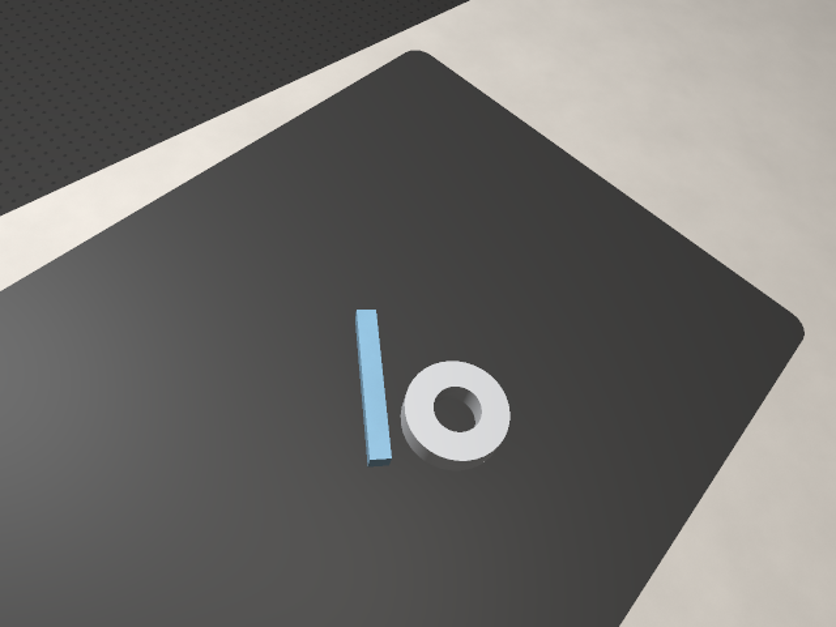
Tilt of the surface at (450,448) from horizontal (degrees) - 0 degrees
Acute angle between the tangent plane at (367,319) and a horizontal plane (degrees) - 0 degrees
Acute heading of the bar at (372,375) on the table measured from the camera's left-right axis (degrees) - 83 degrees
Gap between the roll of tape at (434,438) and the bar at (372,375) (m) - 0.011 m
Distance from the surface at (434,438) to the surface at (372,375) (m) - 0.059 m
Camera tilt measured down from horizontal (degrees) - 57 degrees
